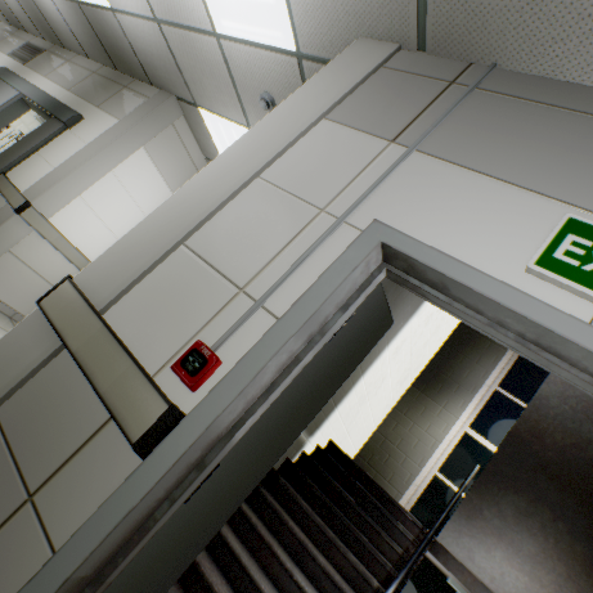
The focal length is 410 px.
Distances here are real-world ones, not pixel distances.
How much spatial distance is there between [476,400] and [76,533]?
7001mm

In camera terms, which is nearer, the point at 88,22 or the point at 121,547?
the point at 121,547

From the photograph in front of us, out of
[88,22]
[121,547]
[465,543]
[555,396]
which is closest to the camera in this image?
[121,547]

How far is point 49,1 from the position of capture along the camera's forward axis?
17.8 ft

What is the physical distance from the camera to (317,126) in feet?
6.83

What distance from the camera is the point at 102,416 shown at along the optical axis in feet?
4.91

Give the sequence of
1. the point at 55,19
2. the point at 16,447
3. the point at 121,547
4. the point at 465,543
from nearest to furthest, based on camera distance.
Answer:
the point at 121,547
the point at 16,447
the point at 465,543
the point at 55,19

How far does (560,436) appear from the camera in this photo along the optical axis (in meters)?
3.44

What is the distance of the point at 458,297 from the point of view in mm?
1525

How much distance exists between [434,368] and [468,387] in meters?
0.61

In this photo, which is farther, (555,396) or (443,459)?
(443,459)

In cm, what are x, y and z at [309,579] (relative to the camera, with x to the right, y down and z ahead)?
(8, 228, 364)

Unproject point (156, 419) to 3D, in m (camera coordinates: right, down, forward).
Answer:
(-0.47, 0.40, 1.39)

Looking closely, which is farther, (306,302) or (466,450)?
(466,450)

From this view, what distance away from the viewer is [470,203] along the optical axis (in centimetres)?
163

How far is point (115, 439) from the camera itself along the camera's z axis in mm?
1443

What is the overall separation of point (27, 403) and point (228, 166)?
53.6 inches

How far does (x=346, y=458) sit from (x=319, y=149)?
4.46m

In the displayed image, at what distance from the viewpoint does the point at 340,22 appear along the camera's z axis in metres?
2.40

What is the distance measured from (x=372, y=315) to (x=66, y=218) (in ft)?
14.3

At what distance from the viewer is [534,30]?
1776mm

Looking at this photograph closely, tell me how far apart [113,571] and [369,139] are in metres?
1.96

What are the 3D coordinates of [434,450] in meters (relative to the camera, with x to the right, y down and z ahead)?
(2.14, 2.39, 7.00)
